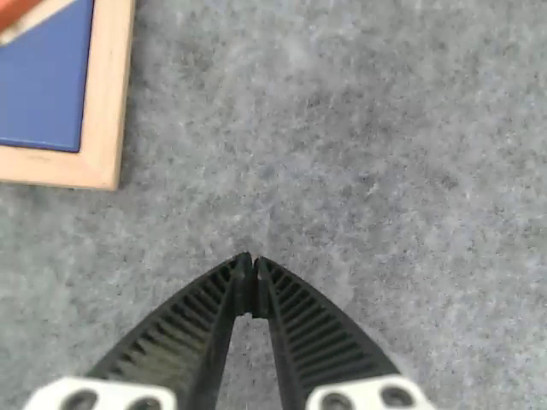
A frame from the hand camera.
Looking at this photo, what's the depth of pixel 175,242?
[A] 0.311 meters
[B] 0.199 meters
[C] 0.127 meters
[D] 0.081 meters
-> [C] 0.127 meters
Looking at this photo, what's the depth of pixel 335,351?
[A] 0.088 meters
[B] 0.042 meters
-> [A] 0.088 meters
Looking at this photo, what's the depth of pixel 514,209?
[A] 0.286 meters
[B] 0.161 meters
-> [B] 0.161 meters
